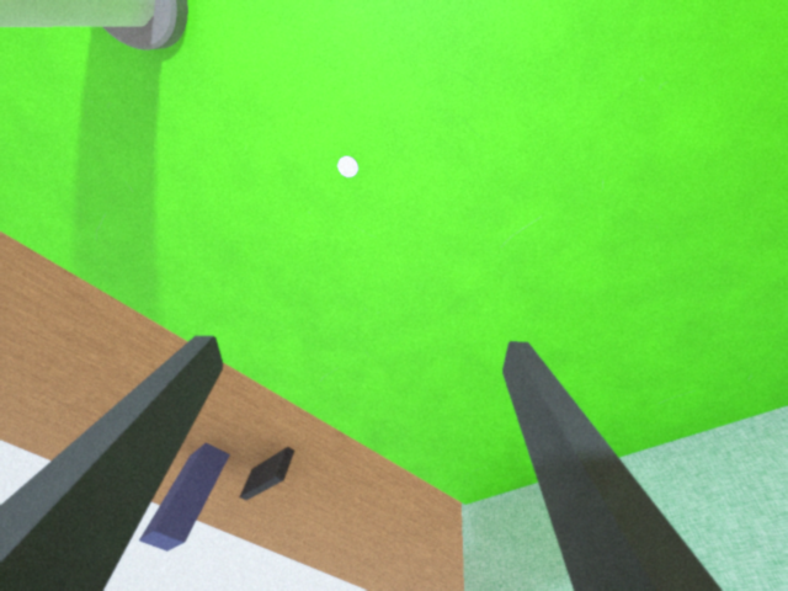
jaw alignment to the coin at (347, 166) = left by 4 cm / up by 2 cm
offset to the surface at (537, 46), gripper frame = right by 13 cm / up by 12 cm / forward by 26 cm
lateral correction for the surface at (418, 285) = right
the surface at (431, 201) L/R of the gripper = right
